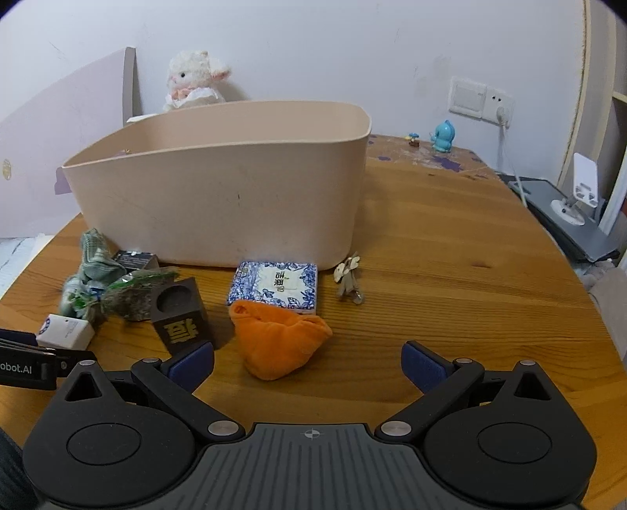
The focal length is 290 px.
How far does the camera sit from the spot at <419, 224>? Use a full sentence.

In camera coordinates, the spot at <419, 224> has a depth of 31.9 centimetres.

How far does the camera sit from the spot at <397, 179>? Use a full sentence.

In camera coordinates, the spot at <397, 179> has a depth of 41.7 centimetres.

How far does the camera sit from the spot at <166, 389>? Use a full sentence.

In camera coordinates, the spot at <166, 389> has a depth of 7.0 centimetres.

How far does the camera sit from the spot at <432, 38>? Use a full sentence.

In camera coordinates, the spot at <432, 38> has a depth of 44.7 centimetres.

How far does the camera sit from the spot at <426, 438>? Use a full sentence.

In camera coordinates, the spot at <426, 438> has a depth of 5.1 centimetres.

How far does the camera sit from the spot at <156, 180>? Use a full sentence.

In camera coordinates, the spot at <156, 180> has a depth of 18.4 centimetres.

